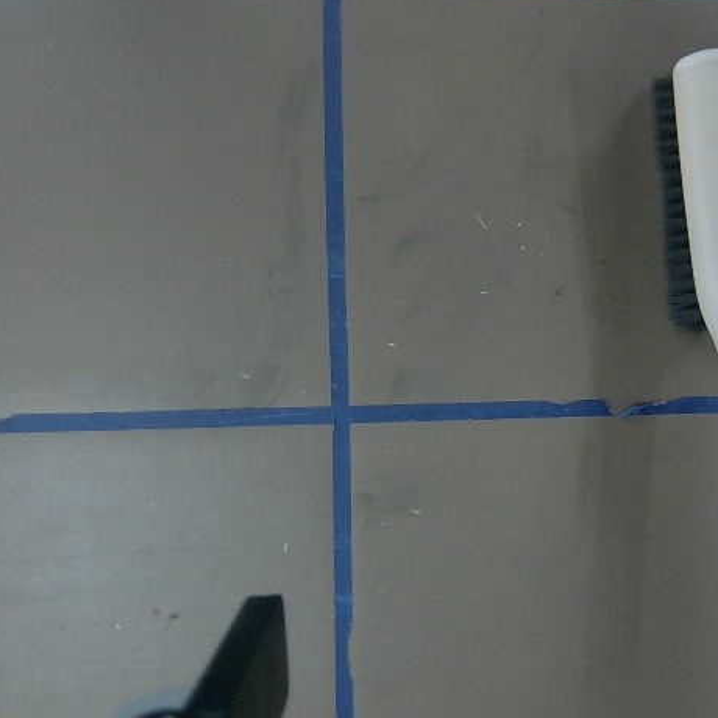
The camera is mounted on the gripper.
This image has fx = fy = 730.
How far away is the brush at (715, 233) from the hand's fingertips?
I'd put it at 26.2 cm.

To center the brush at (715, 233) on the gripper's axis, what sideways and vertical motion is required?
You'd move 12.1 cm to the right and 9.2 cm up.

